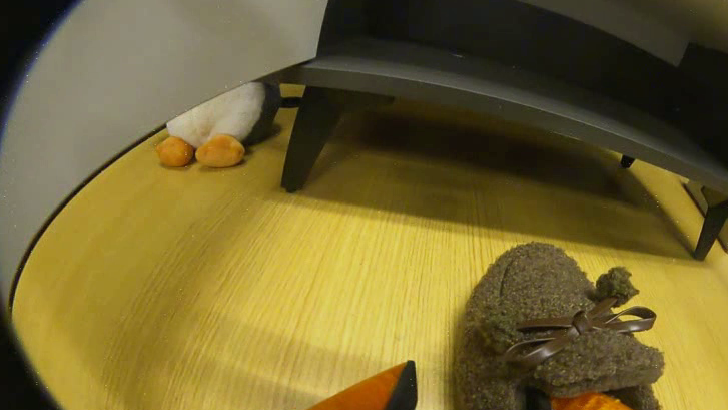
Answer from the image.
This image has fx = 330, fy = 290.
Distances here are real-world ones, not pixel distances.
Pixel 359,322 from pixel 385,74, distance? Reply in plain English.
distance from pixel 359,322 to pixel 385,74 is roughly 16.2 centimetres
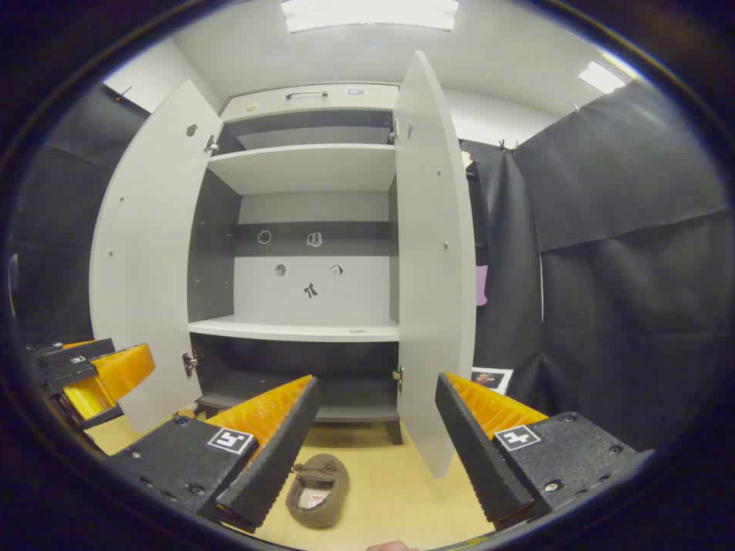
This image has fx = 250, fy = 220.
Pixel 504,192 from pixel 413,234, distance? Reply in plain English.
distance from pixel 504,192 to pixel 413,234 is roughly 101.0 centimetres
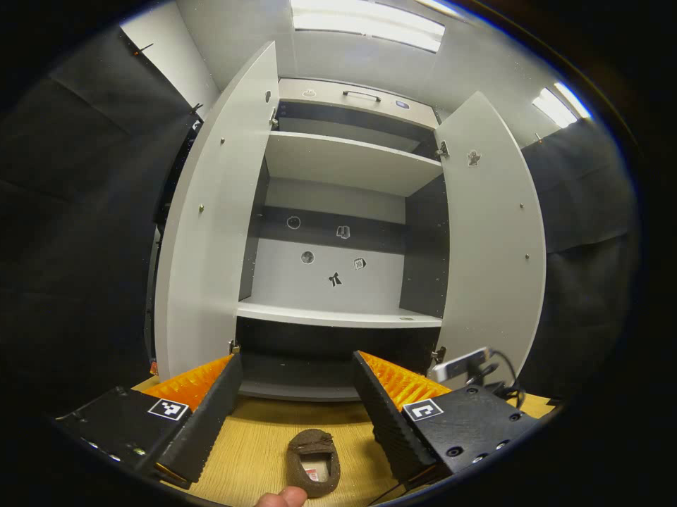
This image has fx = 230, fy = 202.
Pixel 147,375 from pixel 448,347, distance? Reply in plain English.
distance from pixel 147,375 to pixel 448,347 is roughly 103.2 centimetres
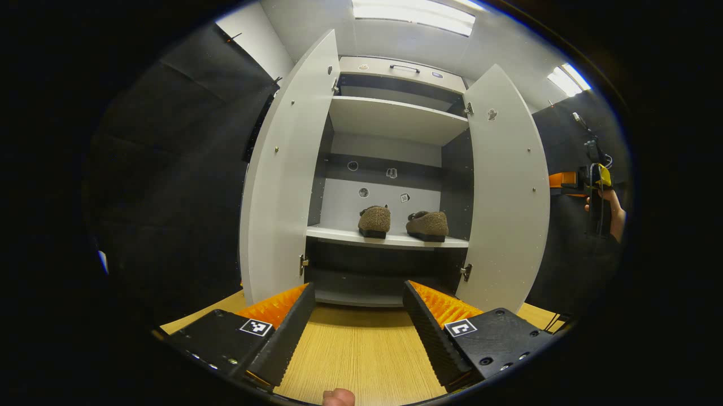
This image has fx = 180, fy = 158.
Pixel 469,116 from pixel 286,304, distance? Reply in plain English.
distance from pixel 469,116 to pixel 286,304 is roughly 65.0 centimetres
